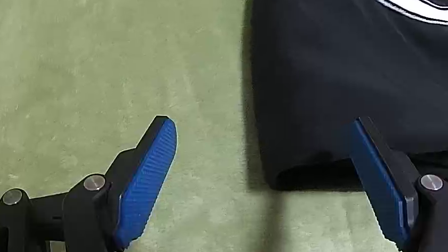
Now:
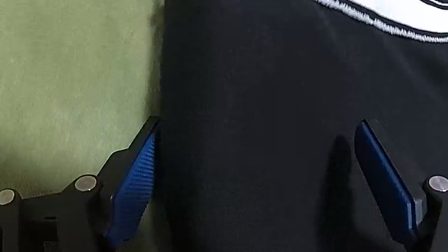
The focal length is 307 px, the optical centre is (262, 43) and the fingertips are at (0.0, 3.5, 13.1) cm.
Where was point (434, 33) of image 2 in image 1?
[424, 17]
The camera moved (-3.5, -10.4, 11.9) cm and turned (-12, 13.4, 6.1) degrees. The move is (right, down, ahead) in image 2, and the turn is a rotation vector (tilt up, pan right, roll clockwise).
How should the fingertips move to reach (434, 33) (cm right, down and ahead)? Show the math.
Same point in image 1: (424, 17)
Lens distortion: significant, but it mostly cancels in the depth
Without the rotation = (424, 17) rotated by (12, -13.4, -6.1) degrees = (339, -58)
Parallax in x = 339 - 434 = -95 px
Pixels from centre = 339 - 262 = 77 px
Depth = (focal length * move right - pixels from centre * move ahead) / parallax = (307 * (-3.5) - 77 * 11.9) / (-95) = (-1074.5 - 916.3) / (-95) = -1990.8 / (-95) = 21.0 cm
Right of the camera: about 13.3 cm
Down from the camera: about -0.8 cm
From the fingertips = (right, down, depth) - fingertips = (13.3, -0.8, 21.0) - (0.0, 3.5, 13.1) = (13.3, -4.3, 7.9) cm
Between the fingers? no
